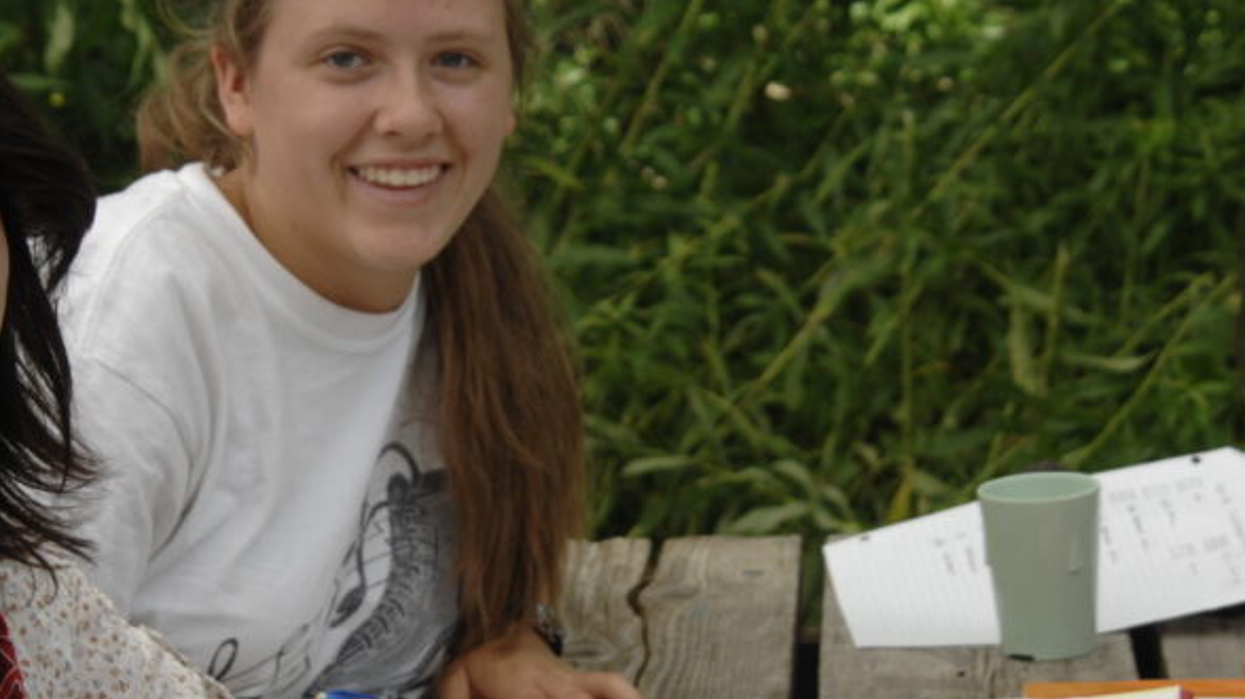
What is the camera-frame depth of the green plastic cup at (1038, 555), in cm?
224.0
